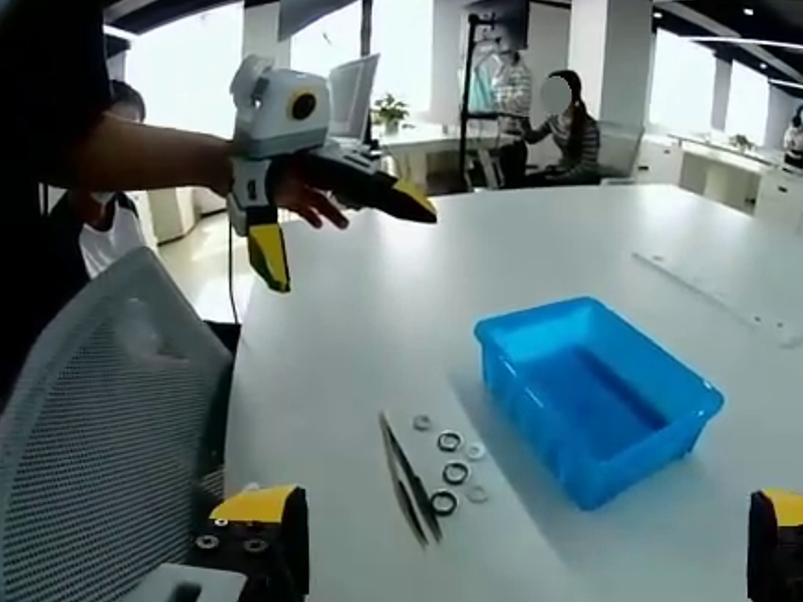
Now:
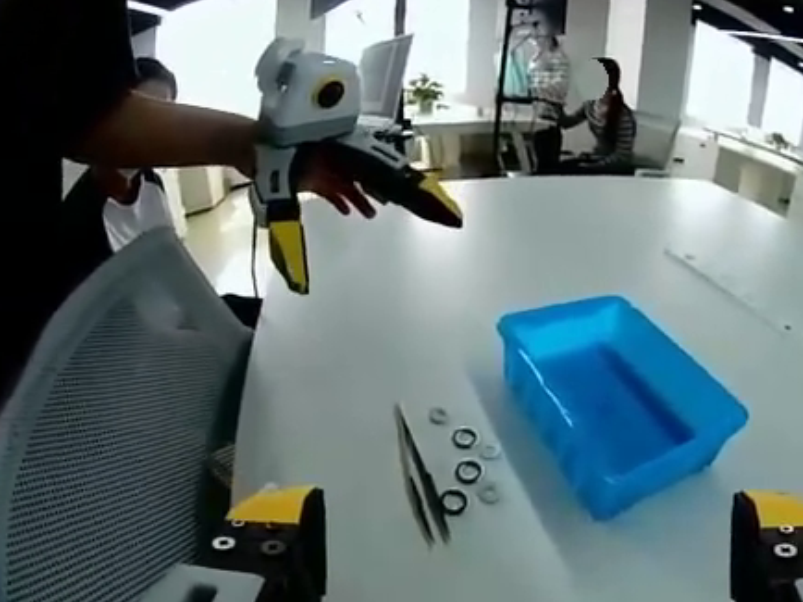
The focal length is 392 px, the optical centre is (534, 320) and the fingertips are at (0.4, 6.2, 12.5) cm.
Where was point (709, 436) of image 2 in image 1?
[686, 421]
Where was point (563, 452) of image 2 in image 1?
[546, 448]
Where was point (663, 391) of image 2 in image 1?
[639, 386]
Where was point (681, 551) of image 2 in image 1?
[668, 534]
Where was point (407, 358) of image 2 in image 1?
[388, 369]
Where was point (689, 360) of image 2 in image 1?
[663, 354]
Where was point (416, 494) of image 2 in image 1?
[405, 497]
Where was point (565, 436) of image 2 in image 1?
[547, 432]
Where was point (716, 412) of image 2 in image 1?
[692, 399]
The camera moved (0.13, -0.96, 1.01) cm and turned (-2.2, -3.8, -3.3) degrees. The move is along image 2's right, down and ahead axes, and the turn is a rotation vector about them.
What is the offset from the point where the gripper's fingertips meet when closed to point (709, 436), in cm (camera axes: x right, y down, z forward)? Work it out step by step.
Match in image 1: (686, 421)
Lens distortion: too large to triangulate
Depth ~ 21.5 cm
Right of the camera ~ 10.7 cm
Down from the camera ~ 7.1 cm
Offset = (right, down, depth) - fingertips = (10.7, 7.1, 21.5) - (0.4, 6.2, 12.5) = (10.3, 0.9, 9.0) cm
If I closed now, would that point be between the fingertips? no
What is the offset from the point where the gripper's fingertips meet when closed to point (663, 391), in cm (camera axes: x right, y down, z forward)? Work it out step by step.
Match in image 1: (639, 386)
Lens distortion: too large to triangulate
Depth ~ 30.4 cm
Right of the camera ~ 10.6 cm
Down from the camera ~ 5.8 cm
Offset = (right, down, depth) - fingertips = (10.6, 5.8, 30.4) - (0.4, 6.2, 12.5) = (10.2, -0.4, 17.9) cm
If I closed now, would that point be between the fingertips? no
